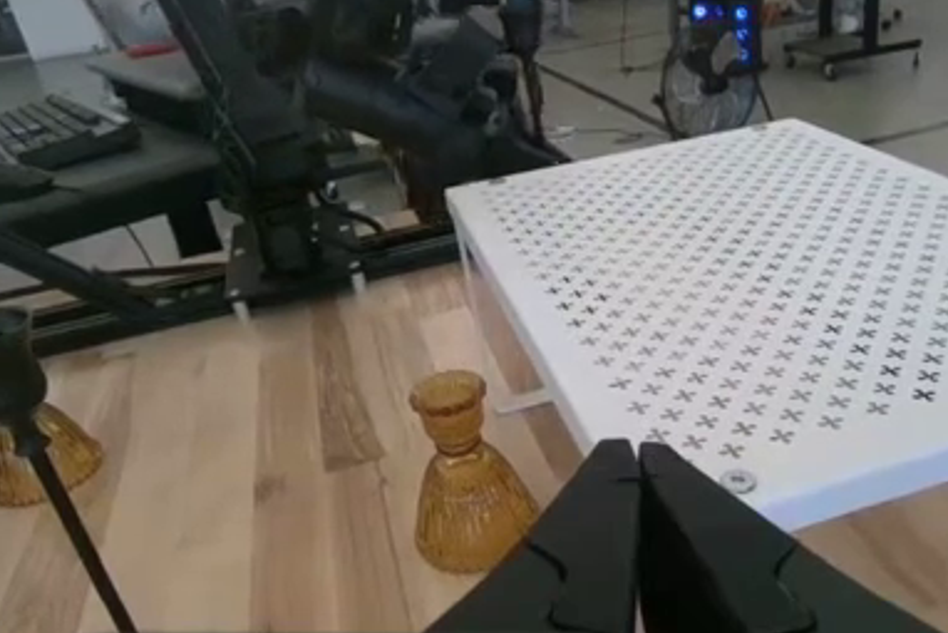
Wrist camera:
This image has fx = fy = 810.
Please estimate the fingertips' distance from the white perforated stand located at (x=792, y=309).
About 19.9 centimeters.
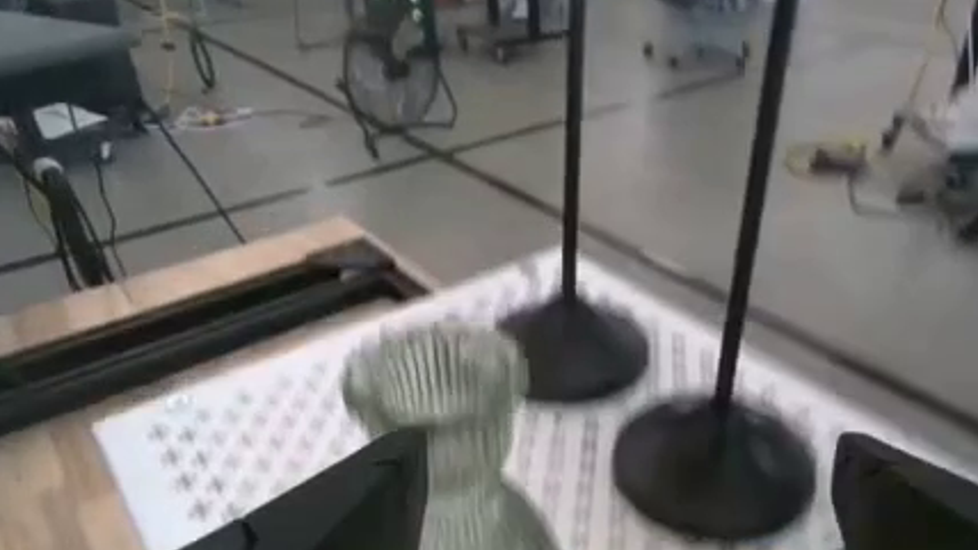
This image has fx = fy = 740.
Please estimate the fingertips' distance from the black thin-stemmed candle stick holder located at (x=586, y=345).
About 18.2 centimeters.
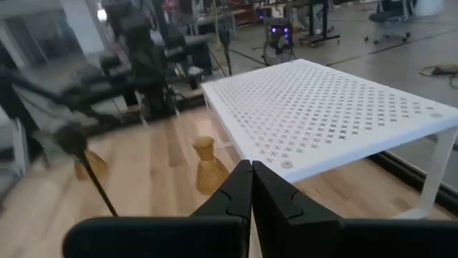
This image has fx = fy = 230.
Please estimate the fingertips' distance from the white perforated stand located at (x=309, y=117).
About 18.8 centimeters.
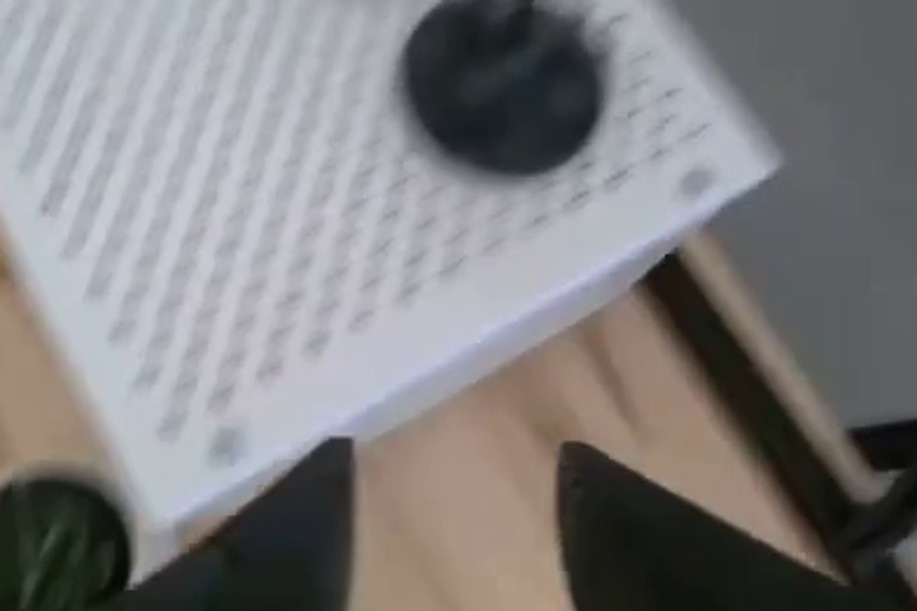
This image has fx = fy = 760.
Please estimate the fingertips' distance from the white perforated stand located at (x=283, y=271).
About 13.0 centimeters.
